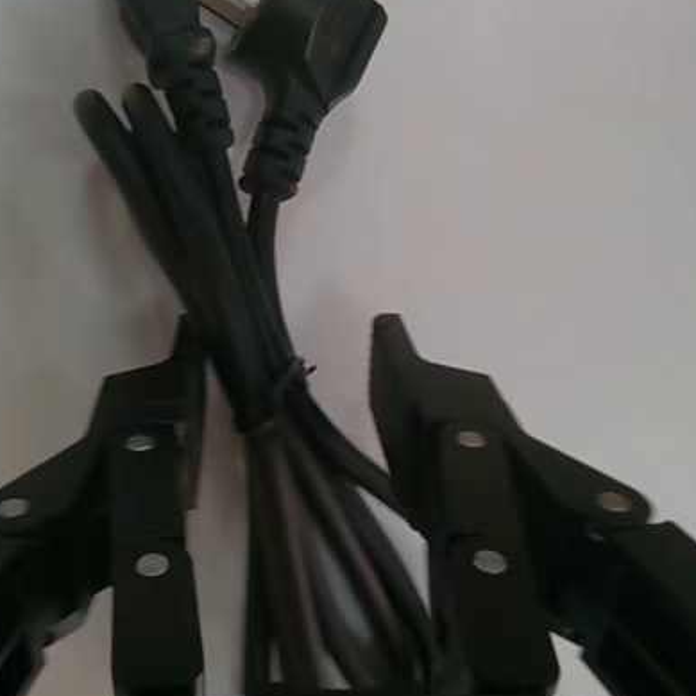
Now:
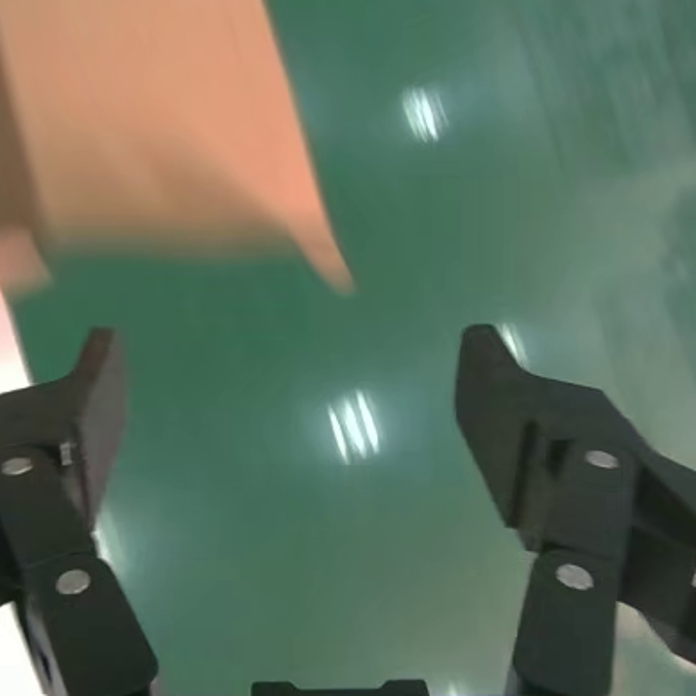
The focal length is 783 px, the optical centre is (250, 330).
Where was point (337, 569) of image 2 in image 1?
out of view
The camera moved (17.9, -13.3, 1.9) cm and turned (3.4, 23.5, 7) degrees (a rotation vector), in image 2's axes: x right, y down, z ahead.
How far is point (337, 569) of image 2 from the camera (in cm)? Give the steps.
In image 1: out of view, so can't triangulate
Depth by eye ≈ 45.1 cm
